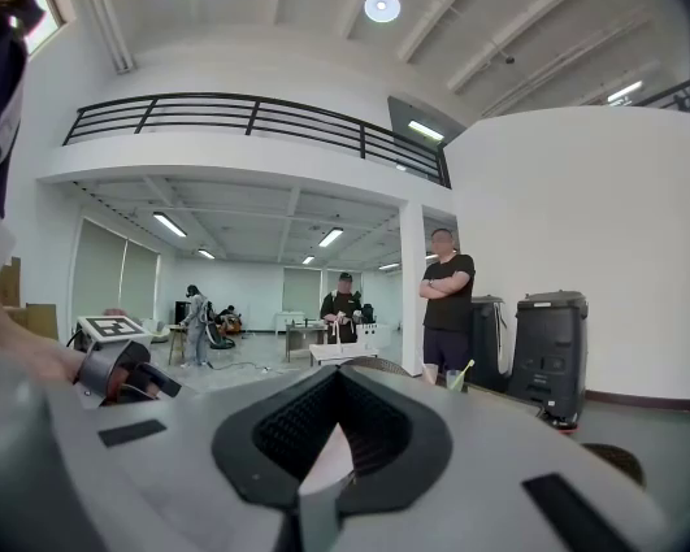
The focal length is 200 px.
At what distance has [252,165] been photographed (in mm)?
1652

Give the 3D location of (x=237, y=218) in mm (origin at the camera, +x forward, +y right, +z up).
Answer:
(3177, -1946, 1024)

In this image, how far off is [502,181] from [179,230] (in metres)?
5.019

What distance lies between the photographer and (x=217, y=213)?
2.937m

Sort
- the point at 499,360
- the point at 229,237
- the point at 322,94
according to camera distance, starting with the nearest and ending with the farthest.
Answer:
the point at 499,360
the point at 322,94
the point at 229,237

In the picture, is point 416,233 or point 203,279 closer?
point 416,233

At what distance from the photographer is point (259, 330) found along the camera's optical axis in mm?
5487

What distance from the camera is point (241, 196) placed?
2.536 metres

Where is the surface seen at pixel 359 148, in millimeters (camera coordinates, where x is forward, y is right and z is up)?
(2346, 200, 1715)

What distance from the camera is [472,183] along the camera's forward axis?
2.341 meters

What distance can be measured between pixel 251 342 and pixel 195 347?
1945 millimetres

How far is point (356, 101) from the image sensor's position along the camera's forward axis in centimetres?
248.6

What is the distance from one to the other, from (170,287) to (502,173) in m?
7.896

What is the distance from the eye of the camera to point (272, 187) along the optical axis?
2364 mm

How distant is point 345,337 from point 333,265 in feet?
10.804

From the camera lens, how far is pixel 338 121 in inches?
90.57

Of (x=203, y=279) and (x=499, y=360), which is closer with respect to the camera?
(x=499, y=360)

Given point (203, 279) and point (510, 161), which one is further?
point (203, 279)

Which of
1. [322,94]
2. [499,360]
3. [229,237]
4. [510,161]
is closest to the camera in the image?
[499,360]

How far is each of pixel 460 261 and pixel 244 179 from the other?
8.212 feet

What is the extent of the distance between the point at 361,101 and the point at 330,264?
152.66 inches

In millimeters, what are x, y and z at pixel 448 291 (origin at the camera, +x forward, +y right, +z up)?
(1265, 716, -111)

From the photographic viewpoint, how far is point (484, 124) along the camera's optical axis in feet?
6.605
